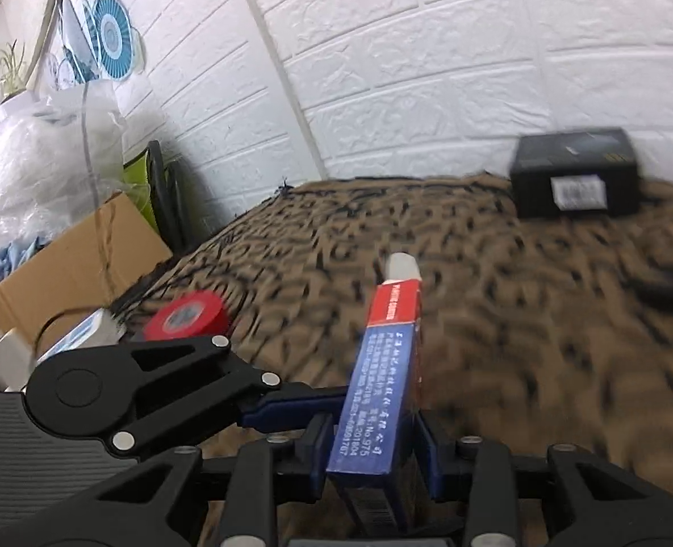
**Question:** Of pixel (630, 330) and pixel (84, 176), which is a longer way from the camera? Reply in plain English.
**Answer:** Pixel (84, 176) sits farther back.

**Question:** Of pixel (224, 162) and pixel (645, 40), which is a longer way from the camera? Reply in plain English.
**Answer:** Pixel (224, 162) sits farther back.

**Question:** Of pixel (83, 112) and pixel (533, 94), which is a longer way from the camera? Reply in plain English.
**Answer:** Pixel (83, 112) sits farther back.

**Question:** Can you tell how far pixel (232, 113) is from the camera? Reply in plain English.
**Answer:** The depth is 62.9 centimeters.

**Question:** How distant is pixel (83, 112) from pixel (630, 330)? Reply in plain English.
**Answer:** 82.1 centimeters

